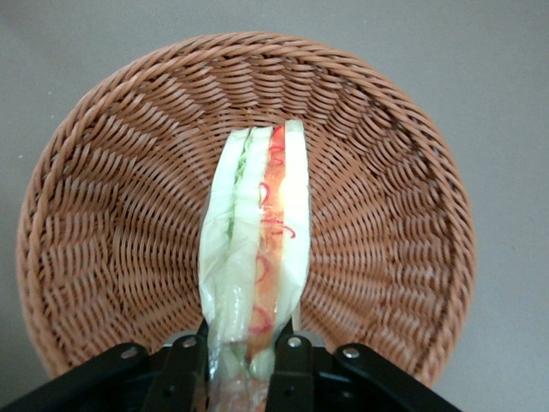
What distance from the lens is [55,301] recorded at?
0.218 m

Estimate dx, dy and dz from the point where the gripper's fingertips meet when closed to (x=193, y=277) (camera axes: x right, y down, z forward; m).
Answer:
(-0.052, 0.000, 0.094)

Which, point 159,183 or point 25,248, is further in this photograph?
point 159,183

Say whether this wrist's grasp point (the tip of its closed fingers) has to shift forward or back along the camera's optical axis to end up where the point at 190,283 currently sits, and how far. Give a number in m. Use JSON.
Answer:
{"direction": "forward", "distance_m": 0.092}

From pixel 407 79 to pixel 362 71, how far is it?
0.271 ft

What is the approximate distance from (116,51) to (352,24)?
0.182m

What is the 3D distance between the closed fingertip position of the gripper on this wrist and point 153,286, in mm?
121

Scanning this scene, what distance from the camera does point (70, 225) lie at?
0.224 meters

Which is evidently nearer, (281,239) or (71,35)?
(281,239)

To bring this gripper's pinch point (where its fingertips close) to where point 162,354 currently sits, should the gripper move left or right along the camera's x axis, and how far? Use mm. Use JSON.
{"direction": "left", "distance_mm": 28}

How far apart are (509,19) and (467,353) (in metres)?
0.280

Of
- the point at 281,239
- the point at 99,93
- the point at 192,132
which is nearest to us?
the point at 281,239

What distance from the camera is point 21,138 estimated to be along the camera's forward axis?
25.0 cm

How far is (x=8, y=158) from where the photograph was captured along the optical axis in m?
0.251

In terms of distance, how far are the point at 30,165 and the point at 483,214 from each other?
36.6 cm

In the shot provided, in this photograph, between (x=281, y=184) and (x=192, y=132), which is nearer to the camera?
(x=281, y=184)

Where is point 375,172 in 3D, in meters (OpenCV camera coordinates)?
(0.075, -0.029, 0.253)

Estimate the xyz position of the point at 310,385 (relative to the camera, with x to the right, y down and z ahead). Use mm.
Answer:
(9, 47, 88)

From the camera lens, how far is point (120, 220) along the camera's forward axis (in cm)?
24.9

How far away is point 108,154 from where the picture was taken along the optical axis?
0.737 feet

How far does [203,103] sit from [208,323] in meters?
0.159

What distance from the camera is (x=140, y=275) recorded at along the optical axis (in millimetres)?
252

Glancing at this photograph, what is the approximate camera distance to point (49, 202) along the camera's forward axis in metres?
0.208

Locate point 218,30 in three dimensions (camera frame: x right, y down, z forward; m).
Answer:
(-0.045, -0.138, 0.253)

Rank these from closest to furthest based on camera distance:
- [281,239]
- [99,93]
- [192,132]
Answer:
[281,239] < [99,93] < [192,132]

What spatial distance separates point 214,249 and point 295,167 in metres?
0.056

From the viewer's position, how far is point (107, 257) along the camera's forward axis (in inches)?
9.88
